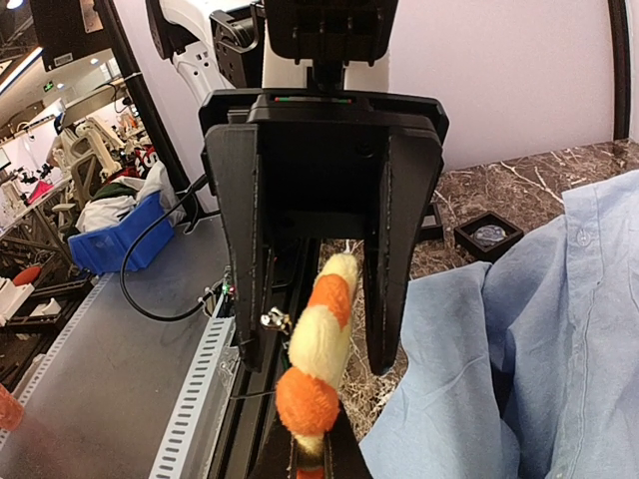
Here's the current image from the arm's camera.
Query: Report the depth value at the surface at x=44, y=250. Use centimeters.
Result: About 264.7 cm
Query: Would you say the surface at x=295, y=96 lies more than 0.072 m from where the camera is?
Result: Yes
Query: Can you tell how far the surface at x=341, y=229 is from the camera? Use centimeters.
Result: About 16.1 cm
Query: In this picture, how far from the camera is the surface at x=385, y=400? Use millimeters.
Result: About 283 mm
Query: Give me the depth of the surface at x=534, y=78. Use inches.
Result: About 20.3 in
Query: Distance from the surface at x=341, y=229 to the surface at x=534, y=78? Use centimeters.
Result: About 63.4 cm
